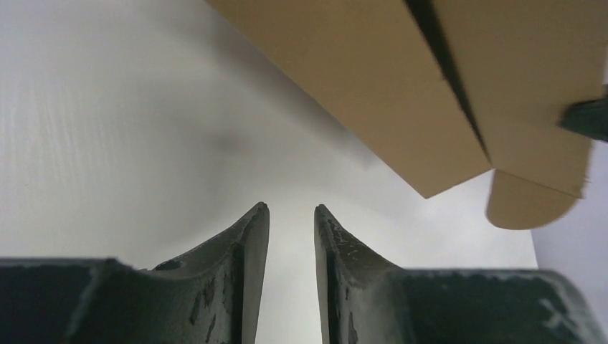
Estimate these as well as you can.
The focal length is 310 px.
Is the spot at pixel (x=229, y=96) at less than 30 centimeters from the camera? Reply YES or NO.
YES

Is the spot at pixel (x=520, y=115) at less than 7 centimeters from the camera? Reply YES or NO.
NO

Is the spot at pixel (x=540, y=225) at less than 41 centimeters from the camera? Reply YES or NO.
YES

